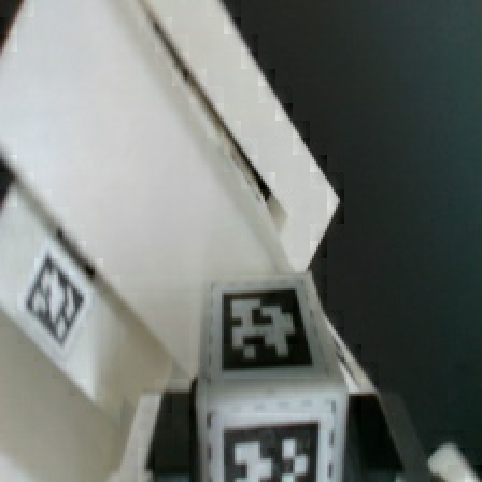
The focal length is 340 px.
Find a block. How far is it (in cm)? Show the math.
Position in the image: (272, 397)
Endpoints: (199, 377), (341, 377)
Size in the image = 341 − 199 = 142 px
Real size ≈ 2.8 cm
Distance = focal length × real size ÷ size in the image = 340 × 2.8 ÷ 142 = 6.7 cm
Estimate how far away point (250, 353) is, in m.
0.069
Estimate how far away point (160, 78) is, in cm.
8.4
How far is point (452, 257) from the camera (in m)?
0.231
